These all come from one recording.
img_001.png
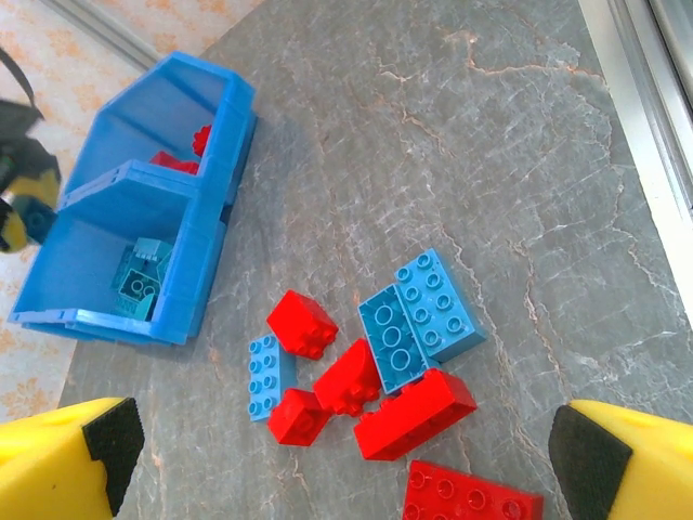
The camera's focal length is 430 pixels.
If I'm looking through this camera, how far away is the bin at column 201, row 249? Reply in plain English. Looking through the camera, the bin at column 201, row 249 is about 43 cm away.
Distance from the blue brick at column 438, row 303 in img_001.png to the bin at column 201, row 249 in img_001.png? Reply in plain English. Between the bin at column 201, row 249 in img_001.png and the blue brick at column 438, row 303 in img_001.png, the distance is 27 cm.
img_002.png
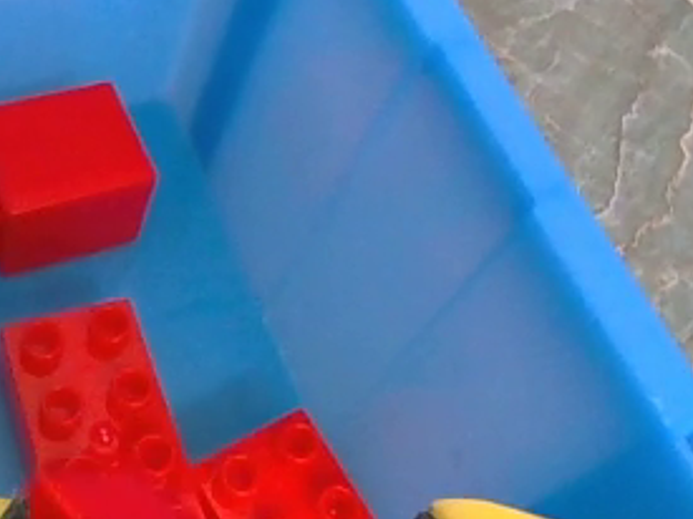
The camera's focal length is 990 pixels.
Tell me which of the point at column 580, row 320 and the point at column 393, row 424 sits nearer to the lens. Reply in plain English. Between the point at column 580, row 320 and the point at column 393, row 424, the one closer to the camera is the point at column 580, row 320.
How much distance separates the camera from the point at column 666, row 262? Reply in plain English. The camera sees the point at column 666, row 262 at a depth of 33 cm.
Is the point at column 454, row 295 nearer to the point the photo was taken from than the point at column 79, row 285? yes
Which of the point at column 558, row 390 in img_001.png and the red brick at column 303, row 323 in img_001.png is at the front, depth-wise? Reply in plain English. Comparing how far the point at column 558, row 390 in img_001.png and the red brick at column 303, row 323 in img_001.png are from the camera, the nearer is the point at column 558, row 390 in img_001.png.
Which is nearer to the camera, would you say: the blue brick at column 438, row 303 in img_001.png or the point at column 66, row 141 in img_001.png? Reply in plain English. Of the blue brick at column 438, row 303 in img_001.png and the point at column 66, row 141 in img_001.png, the lower depth value goes to the blue brick at column 438, row 303 in img_001.png.
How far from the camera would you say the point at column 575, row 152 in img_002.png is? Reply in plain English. In camera coordinates, the point at column 575, row 152 in img_002.png has a depth of 34 cm.
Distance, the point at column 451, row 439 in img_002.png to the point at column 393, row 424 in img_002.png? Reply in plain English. The direct distance between the point at column 451, row 439 in img_002.png and the point at column 393, row 424 in img_002.png works out to 2 cm.
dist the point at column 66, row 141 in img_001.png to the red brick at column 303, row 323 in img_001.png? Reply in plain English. The straight-line distance between the point at column 66, row 141 in img_001.png and the red brick at column 303, row 323 in img_001.png is 63 cm.
